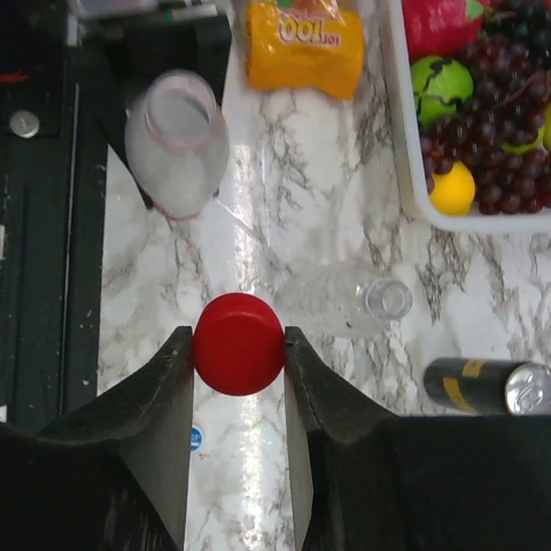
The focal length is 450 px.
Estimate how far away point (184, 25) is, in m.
0.256
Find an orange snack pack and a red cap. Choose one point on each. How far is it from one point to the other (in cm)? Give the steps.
Orange snack pack: pixel (307, 43), depth ≈ 47.8 cm
Red cap: pixel (240, 338), depth ≈ 13.9 cm
Offset across the image ≈ 27.5 cm
Depth offset = 47.8 - 13.9 = 33.9 cm
Straight-line distance = √(offset across the image² + depth offset²) = √(27.5² + 33.9²) = 43.7 cm
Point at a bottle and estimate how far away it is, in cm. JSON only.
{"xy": [177, 138], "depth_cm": 19.5}
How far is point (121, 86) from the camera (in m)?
0.283
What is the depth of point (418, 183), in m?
0.433
